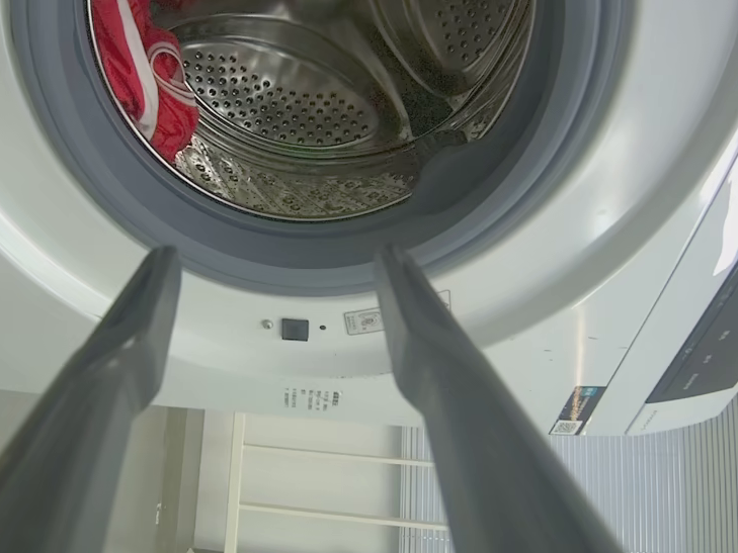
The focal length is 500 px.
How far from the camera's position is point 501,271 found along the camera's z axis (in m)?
0.370

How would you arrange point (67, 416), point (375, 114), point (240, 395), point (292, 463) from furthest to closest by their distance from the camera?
point (292, 463) → point (375, 114) → point (240, 395) → point (67, 416)

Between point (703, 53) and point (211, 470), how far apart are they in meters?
2.588

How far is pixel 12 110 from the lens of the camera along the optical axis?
0.277 m

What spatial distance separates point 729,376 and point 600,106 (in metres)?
0.285

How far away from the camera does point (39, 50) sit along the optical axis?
254 mm

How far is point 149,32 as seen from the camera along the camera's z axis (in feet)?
1.257

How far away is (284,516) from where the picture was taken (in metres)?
2.657

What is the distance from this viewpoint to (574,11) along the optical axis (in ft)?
0.855

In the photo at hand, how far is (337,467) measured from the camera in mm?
2680

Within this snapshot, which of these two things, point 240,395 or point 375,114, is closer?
point 240,395

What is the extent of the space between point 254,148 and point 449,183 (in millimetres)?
410

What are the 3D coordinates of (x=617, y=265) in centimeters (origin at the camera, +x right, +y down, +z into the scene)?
(15.8, -0.8, 35.1)

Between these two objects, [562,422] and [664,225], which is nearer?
[664,225]

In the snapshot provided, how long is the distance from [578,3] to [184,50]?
1.689 feet

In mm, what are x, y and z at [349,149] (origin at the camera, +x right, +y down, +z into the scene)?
(-29, -185, 720)

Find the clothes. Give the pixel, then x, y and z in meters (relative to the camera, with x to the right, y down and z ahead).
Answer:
[142, 73], at (-0.178, -0.161, 0.359)

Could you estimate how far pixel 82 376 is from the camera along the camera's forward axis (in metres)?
0.073
